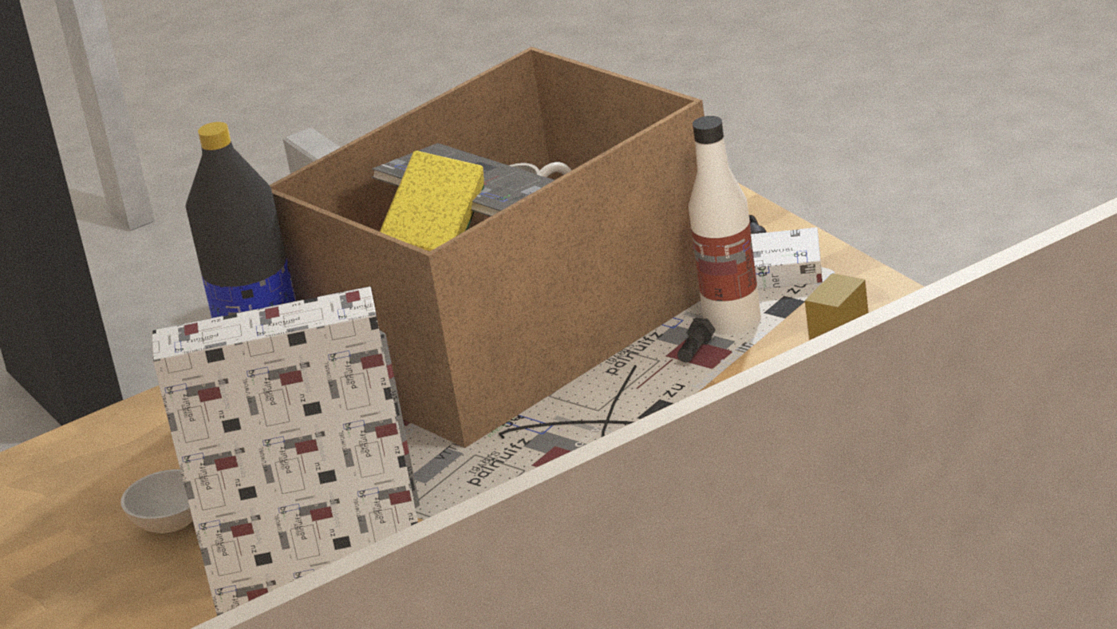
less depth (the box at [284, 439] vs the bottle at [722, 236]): The box.
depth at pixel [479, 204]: 9.1 feet.
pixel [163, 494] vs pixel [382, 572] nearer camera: Pixel [382, 572].
